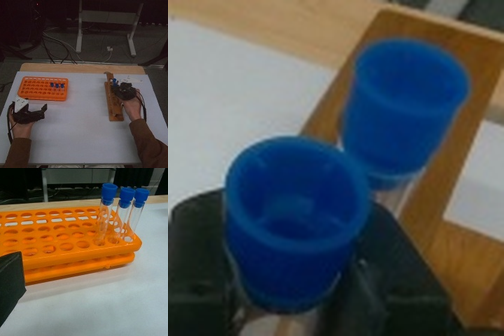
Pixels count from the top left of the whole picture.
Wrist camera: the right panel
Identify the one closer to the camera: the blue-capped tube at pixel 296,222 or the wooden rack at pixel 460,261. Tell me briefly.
It's the blue-capped tube.
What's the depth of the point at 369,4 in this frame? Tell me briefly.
It's about 38.4 cm away.
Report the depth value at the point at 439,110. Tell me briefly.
Roughly 9.6 cm from the viewpoint.
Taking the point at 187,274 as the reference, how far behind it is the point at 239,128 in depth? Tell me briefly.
Roughly 18.9 cm.
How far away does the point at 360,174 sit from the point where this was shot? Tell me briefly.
8.5 cm, roughly.
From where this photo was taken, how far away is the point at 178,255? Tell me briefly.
Approximately 8.3 cm.
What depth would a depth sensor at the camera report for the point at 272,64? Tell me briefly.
That's 30.1 cm.
